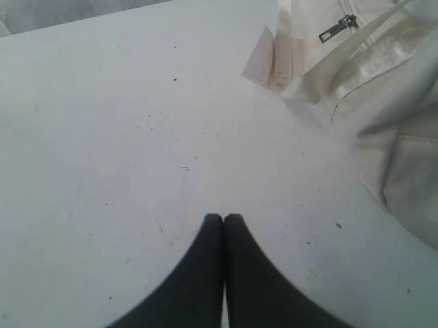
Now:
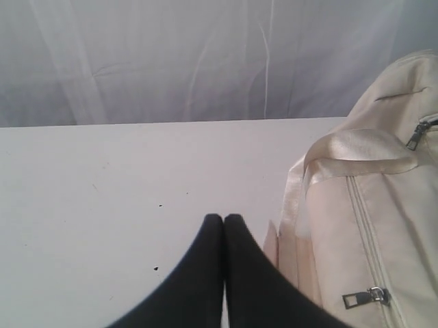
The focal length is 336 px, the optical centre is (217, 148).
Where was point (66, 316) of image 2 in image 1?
[107, 112]
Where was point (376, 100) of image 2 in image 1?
out of view
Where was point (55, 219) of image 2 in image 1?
[90, 68]
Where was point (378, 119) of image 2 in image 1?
out of view
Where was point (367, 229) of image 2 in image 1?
out of view
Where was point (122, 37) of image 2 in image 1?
out of view
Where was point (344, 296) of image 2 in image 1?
[320, 36]
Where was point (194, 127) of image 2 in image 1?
out of view
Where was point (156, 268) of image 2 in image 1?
[174, 80]
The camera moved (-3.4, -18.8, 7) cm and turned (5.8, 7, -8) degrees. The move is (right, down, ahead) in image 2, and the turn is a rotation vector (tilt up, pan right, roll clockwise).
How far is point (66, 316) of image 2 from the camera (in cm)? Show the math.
Same point in image 1: (107, 112)
Lens distortion: small
Corrected for the turn = (107, 112) rotated by (-5.8, -7, 8) degrees = (65, 127)
Shift in y = 127 - 316 = -189 px
Pixels from centre = 127 - 148 = -21 px
Depth = (focal length * move down - pixels from centre * move ahead) / shift = (336 * (-18.8) - (-21) * 7) / (-189) = (-6316.8 - (-147)) / (-189) = -6169.8 / (-189) = 32.6 cm
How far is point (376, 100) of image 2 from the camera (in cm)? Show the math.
Same point in image 1: out of view, so can't triangulate
Estimated depth: about 40.5 cm
